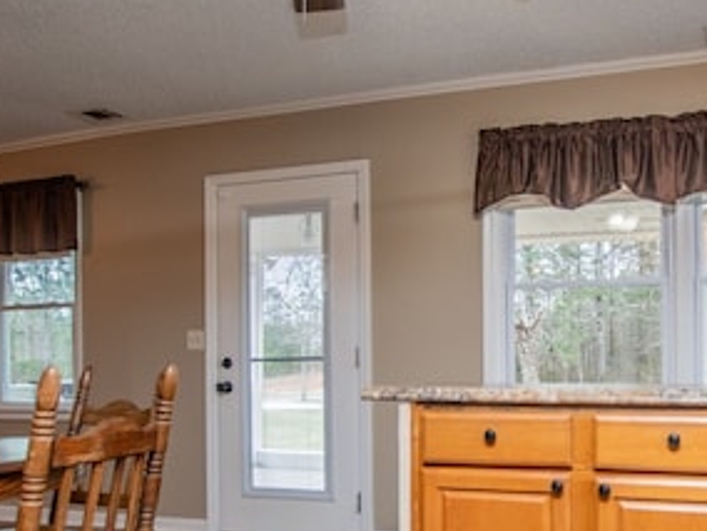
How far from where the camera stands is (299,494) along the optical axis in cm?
425

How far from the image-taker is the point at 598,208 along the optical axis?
143 inches

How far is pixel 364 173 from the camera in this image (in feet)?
13.9

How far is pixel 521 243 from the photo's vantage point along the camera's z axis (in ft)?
12.6

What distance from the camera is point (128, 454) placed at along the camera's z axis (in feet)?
5.74

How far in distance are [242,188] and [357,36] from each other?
1.40 metres

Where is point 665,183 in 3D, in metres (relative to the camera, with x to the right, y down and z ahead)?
(1.44, -0.39, 3.31)

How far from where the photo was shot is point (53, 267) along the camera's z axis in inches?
213

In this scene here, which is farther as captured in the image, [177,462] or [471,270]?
[177,462]

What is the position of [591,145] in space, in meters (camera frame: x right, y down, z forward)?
(1.14, -0.58, 3.53)

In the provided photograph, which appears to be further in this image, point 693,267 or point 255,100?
point 255,100

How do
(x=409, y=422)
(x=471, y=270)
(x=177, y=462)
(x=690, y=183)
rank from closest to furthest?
(x=409, y=422), (x=690, y=183), (x=471, y=270), (x=177, y=462)

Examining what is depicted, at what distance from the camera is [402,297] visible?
4.05 m

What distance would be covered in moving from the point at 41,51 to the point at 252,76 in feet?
2.99

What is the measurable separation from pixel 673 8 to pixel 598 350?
5.15ft

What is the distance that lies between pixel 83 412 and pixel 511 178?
2.16m

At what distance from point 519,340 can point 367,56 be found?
5.09ft

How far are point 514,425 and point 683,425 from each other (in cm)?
41

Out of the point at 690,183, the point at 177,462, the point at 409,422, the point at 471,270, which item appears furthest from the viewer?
the point at 177,462

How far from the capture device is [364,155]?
4269 millimetres

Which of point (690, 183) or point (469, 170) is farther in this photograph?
point (469, 170)

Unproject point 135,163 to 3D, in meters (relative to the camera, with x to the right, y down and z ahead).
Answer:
(-1.25, -0.58, 5.05)

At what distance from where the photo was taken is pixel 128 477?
180cm
